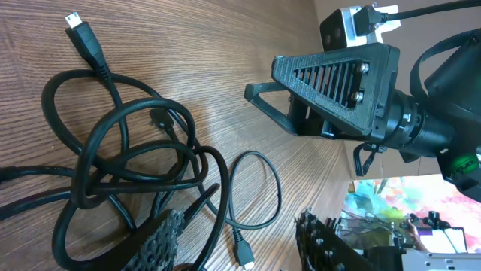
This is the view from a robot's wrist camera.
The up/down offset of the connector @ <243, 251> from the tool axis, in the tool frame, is 182 millimetres down.
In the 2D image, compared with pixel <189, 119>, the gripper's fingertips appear lower.
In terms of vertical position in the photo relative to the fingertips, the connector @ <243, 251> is further down.
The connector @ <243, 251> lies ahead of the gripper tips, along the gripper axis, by 133 millimetres.
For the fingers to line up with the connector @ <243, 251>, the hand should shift 3 millimetres to the right.
